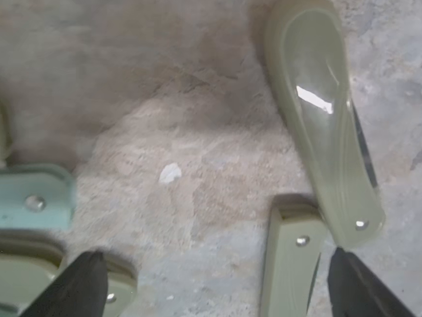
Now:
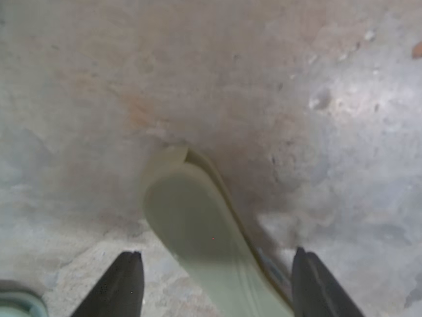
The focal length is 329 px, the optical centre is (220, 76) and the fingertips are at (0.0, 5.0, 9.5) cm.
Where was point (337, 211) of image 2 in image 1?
[373, 65]
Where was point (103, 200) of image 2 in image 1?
[162, 48]
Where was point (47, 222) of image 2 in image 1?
[98, 74]
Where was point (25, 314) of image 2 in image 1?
[60, 183]
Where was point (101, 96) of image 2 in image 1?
out of view
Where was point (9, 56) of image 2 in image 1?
out of view
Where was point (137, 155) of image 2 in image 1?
out of view
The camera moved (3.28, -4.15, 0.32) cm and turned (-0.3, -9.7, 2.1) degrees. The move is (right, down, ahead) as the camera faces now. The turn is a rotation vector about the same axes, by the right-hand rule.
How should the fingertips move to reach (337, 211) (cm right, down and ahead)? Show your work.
Match in image 1: (373, 65)
Lens distortion: small
Without the rotation = (373, 65) rotated by (0.3, 9.7, -2.1) degrees = (447, 55)
Parallax in y = 55 - 211 = -156 px
Pixels from centre = 55 - 76 = -21 px
Depth = (focal length * move down - pixels from centre * move ahead) / parallax = (329 * (-4.15) - (-21) * 0.32) / (-156) = (-1365.35 - (-6.72)) / (-156) = -1358.63 / (-156) = 8.7 cm
Right of the camera ~ 3.1 cm
Down from the camera ~ 3.4 cm
From the fingertips = (right, down, depth) - fingertips = (3.1, 3.4, 8.7) - (0.0, 5.0, 9.5) = (3.1, -1.6, -0.8) cm
Would closing now pinch that exact spot? no
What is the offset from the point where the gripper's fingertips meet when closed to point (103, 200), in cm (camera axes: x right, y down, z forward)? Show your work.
Match in image 1: (162, 48)
Lens distortion: small
Without the rotation = (162, 48) rotated by (0.3, 9.7, -2.1) degrees = (217, 48)
Parallax in y = 48 - 200 = -152 px
Pixels from centre = 48 - 76 = -28 px
Depth = (focal length * move down - pixels from centre * move ahead) / parallax = (329 * (-4.15) - (-28) * 0.32) / (-152) = (-1365.35 - (-8.96)) / (-152) = -1356.39 / (-152) = 8.9 cm
Right of the camera ~ -3.2 cm
Down from the camera ~ 3.2 cm
From the fingertips = (right, down, depth) - fingertips = (-3.2, 3.2, 8.9) - (0.0, 5.0, 9.5) = (-3.2, -1.8, -0.6) cm
Would closing now pinch that exact spot? no
